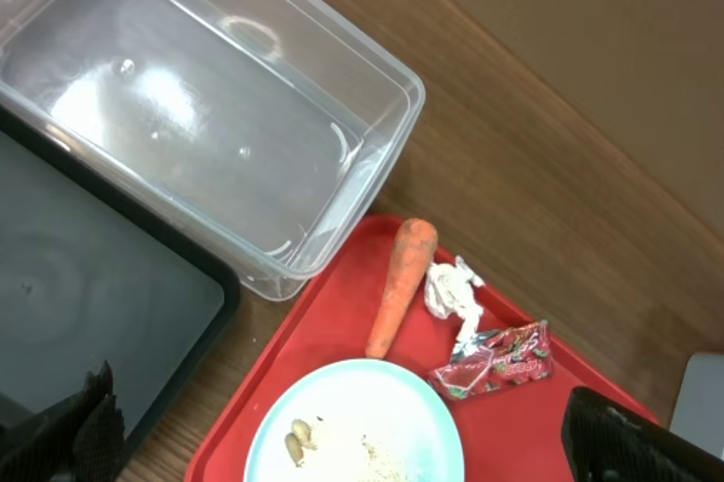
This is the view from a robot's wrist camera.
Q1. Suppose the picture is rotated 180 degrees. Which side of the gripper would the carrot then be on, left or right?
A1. Left.

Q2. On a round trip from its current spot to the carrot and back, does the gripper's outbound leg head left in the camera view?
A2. No.

